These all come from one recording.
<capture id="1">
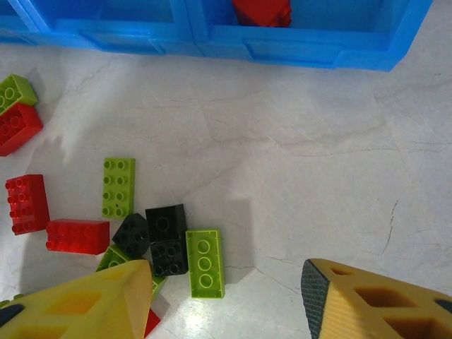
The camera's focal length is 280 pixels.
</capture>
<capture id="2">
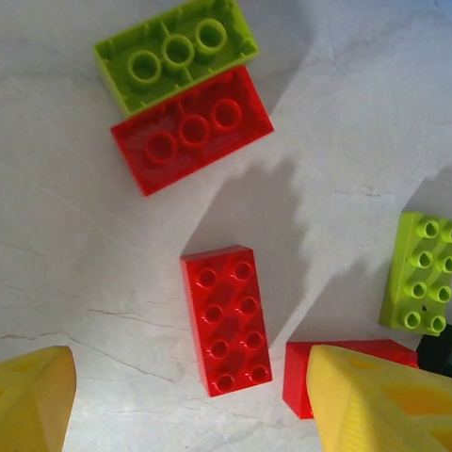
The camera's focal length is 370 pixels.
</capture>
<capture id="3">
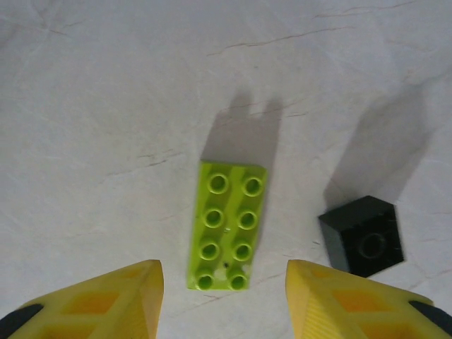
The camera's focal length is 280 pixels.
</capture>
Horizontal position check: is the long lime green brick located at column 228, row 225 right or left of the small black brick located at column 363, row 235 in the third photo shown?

Left

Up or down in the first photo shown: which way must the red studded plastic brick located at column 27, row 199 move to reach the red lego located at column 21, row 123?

Up

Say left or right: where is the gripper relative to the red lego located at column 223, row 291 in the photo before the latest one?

Left

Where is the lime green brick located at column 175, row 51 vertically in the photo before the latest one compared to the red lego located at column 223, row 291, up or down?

Up

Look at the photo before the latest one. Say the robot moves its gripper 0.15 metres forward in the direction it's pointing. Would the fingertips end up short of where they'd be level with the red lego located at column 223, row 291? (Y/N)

N

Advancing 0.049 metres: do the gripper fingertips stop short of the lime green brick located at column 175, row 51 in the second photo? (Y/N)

Y

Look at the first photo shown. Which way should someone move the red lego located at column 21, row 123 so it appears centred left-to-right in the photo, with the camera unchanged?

Right

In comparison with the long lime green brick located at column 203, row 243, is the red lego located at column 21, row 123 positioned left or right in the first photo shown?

Left

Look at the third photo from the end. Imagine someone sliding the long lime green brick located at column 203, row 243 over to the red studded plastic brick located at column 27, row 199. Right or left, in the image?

Left

